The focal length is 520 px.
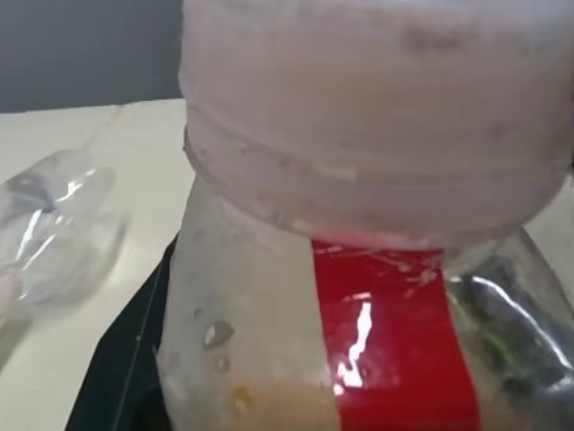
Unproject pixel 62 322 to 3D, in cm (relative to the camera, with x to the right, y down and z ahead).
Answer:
(-11.9, 5.7, 27.5)

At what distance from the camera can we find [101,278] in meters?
0.303

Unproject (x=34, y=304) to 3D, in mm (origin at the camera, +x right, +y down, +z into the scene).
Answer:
(-141, 50, 290)

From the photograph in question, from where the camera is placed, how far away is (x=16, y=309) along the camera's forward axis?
286 mm

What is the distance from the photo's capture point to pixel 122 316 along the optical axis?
7.1 cm

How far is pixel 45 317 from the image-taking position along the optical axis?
0.280 metres

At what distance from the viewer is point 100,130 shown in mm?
540

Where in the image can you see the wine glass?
(28, 250)

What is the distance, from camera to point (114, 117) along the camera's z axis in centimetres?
57.3

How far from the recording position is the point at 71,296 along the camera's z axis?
29.2 cm

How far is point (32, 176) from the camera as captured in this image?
37.6cm
